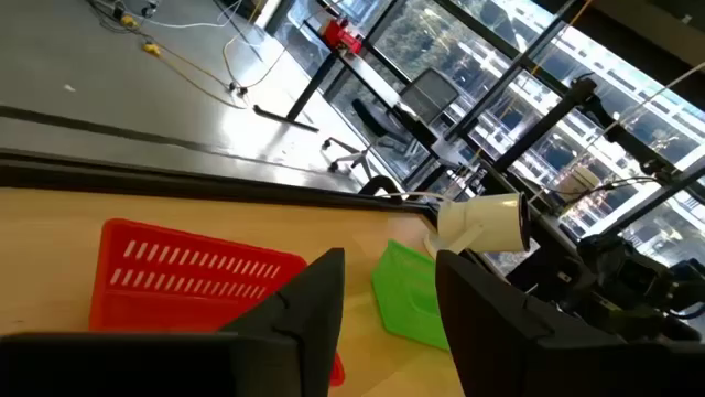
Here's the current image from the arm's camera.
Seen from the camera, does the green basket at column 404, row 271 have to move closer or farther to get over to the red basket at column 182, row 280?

Closer.

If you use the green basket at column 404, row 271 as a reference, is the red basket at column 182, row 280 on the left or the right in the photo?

Left.

